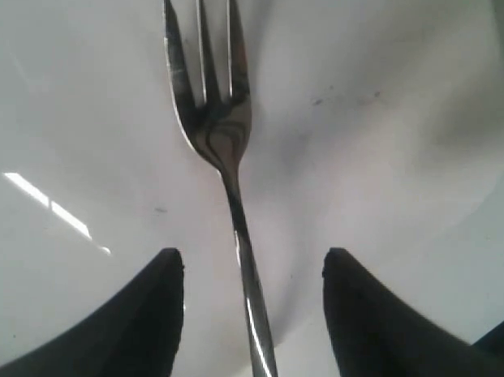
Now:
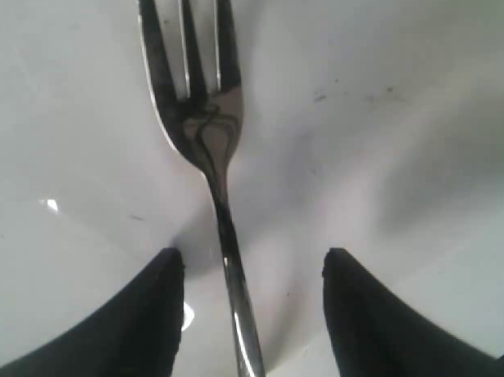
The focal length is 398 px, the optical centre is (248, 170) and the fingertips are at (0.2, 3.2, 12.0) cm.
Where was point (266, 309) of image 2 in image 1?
[273, 289]
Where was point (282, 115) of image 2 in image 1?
[284, 119]
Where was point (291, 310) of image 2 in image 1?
[295, 290]
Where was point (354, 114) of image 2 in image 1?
[346, 116]
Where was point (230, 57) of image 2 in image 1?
[241, 71]
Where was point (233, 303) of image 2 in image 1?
[245, 290]
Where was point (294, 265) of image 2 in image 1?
[296, 250]
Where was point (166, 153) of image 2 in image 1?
[184, 153]
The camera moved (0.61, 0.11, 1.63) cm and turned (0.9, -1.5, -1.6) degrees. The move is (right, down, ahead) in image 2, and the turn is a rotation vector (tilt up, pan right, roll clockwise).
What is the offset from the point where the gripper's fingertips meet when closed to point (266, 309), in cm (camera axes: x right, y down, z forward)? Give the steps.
Same point in image 1: (273, 289)
Lens distortion: small
Without the rotation = (273, 289) rotated by (-0.9, 1.5, 1.6) degrees = (280, 297)
Disparity in x = 280 − 266 = 14 px
Pixels from centre = 280 − 248 = 32 px
Depth = (focal length × move right − pixels from centre × move ahead) ÷ disparity = (398 × 0.61 − 32 × 1.63) ÷ 14 = (242.78 − 52.16) ÷ 14 = 190.62 ÷ 14 = 13.6 cm
Right of the camera = (x − centre x) × depth ÷ focal length = (266 − 248) × 13.6 ÷ 398 = 0.6 cm
Down from the camera = (y − centre y) × depth ÷ focal length = (309 − 170) × 13.6 ÷ 398 = 4.7 cm
From the fingertips = (right, down, depth) − fingertips = (0.6, 4.7, 13.6) − (0.2, 3.2, 12.0) = (0.4, 1.5, 1.6) cm
Would the fingertips close on that exact spot? no
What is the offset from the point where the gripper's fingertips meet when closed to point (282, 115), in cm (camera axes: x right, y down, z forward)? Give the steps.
Same point in image 1: (284, 119)
Lens distortion: small
Without the rotation = (284, 119) rotated by (-0.9, 1.5, 1.6) degrees = (296, 126)
Disparity in x = 296 − 282 = 14 px
Pixels from centre = 296 − 248 = 48 px
Depth = (focal length × move right − pixels from centre × move ahead) ÷ disparity = (398 × 0.61 − 48 × 1.63) ÷ 14 = (242.78 − 78.24) ÷ 14 = 164.54 ÷ 14 = 11.8 cm
Right of the camera = (x − centre x) × depth ÷ focal length = (282 − 248) × 11.8 ÷ 398 = 1.0 cm
Down from the camera = (y − centre y) × depth ÷ focal length = (115 − 170) × 11.8 ÷ 398 = -1.6 cm
From the fingertips = (right, down, depth) − fingertips = (1.0, -1.6, 11.8) − (0.2, 3.2, 12.0) = (0.8, -4.8, -0.2) cm
Would the fingertips close on that exact spot? no
